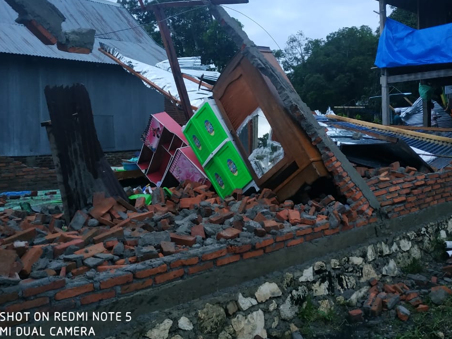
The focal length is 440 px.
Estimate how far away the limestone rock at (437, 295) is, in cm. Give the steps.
Edge pixels: (428, 295), (449, 295)
True span ≈ 21.1 cm
Apparent span = 449 − 428 = 21 px
Depth = focal length × true span / apparent span = 440 × 21.1 / 21 = 442.1 cm
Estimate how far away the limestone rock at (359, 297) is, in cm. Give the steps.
Edge pixels: (368, 285), (349, 305)
True span ≈ 28.7 cm
Apparent span = √((368 − 349)² + (305 − 285)²) = 28 px
Depth = focal length × true span / apparent span = 440 × 28.7 / 28 = 451.0 cm
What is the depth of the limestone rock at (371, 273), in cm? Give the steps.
Edge pixels: (361, 277), (379, 277)
True span ≈ 20.0 cm
Apparent span = 379 − 361 = 18 px
Depth = focal length × true span / apparent span = 440 × 20.0 / 18 = 488.9 cm
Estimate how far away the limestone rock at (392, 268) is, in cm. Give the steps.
Edge pixels: (381, 270), (400, 270)
True span ≈ 22.0 cm
Apparent span = 400 − 381 = 19 px
Depth = focal length × true span / apparent span = 440 × 22.0 / 19 = 509.5 cm
